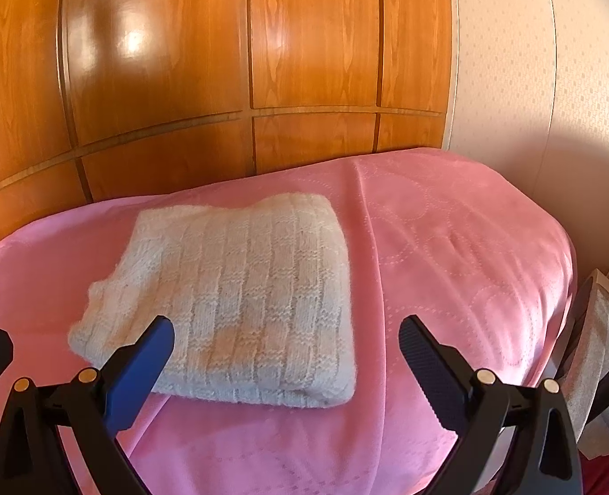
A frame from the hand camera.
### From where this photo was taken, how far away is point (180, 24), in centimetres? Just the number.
38.1

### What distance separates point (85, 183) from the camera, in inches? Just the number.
17.5

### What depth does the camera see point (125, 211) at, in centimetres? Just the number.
44.2

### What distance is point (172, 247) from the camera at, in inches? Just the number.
9.0

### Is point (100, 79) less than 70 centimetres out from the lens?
Yes.

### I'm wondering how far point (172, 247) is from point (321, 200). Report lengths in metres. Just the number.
0.166

